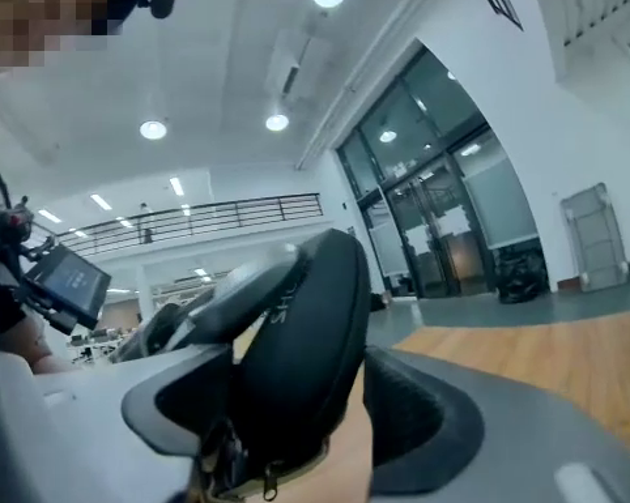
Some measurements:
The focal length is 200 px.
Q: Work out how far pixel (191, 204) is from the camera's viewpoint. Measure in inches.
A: From where the picture was taken, pixel (191, 204) is about 169.9 inches away.
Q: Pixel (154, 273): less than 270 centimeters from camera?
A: No
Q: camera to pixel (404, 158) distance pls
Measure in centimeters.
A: In this image, the depth of pixel (404, 158) is roughly 353.8 centimeters.
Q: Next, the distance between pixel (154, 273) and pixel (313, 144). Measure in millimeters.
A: The 3D distance between pixel (154, 273) and pixel (313, 144) comes to 4949 millimeters.
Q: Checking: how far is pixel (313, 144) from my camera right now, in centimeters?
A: Pixel (313, 144) appears at a camera distance of 464.7 centimeters.
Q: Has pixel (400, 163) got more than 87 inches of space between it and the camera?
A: Yes
